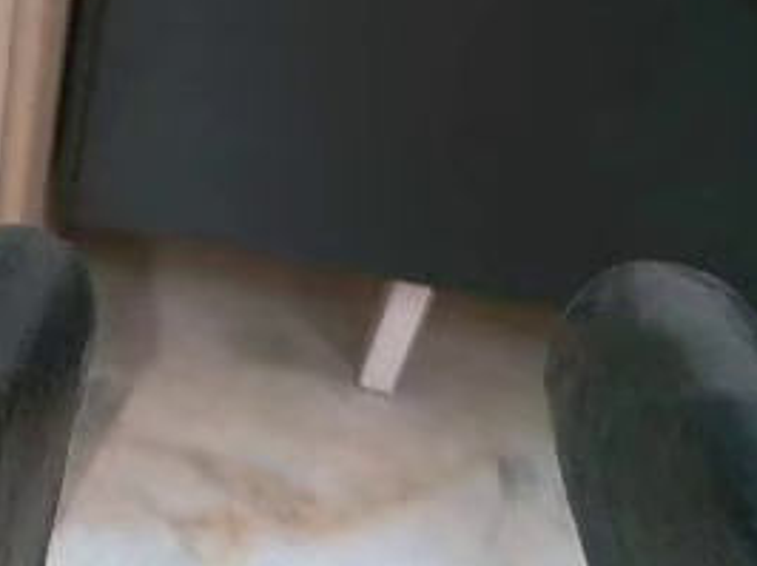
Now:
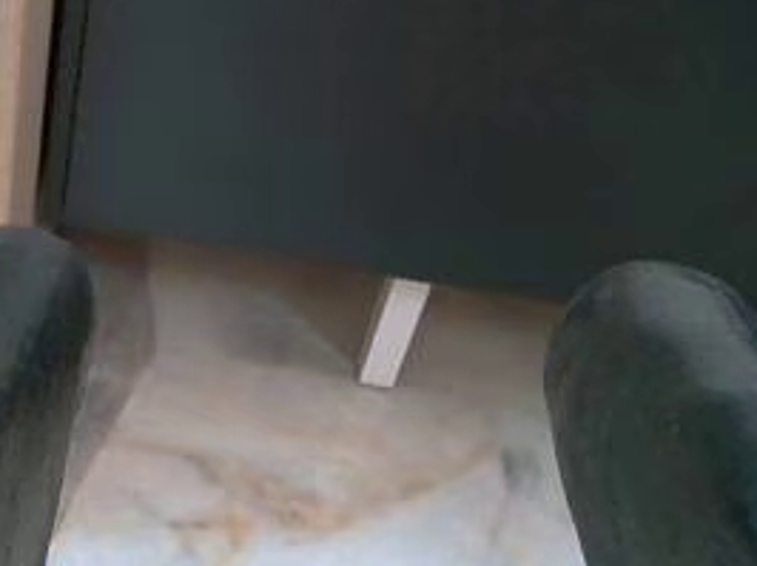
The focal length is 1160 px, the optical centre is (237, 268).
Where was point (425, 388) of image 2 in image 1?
[424, 393]
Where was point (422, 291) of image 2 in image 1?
[423, 296]
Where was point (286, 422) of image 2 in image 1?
[285, 423]
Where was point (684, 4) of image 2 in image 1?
[687, 18]
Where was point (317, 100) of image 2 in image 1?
[325, 105]
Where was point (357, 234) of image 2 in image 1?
[361, 238]
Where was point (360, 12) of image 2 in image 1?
[369, 19]
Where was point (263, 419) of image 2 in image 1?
[263, 420]
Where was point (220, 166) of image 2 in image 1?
[228, 167]
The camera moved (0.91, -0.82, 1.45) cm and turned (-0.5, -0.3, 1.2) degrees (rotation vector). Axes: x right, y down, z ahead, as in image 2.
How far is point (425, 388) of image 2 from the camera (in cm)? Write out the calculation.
Same point in image 1: (424, 393)
Lens distortion: small
Without the rotation = (424, 393) rotated by (0.5, 0.3, -1.2) degrees = (433, 379)
Parallax in y = 379 - 388 = -9 px, too small to triangulate
Depth by eye ≈ 121.2 cm
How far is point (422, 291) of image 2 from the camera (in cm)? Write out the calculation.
Same point in image 1: (423, 296)
Lens distortion: small
Without the rotation = (423, 296) rotated by (0.5, 0.3, -1.2) degrees = (430, 282)
Parallax in y = 282 - 291 = -9 px, too small to triangulate
Depth by eye ≈ 111.7 cm
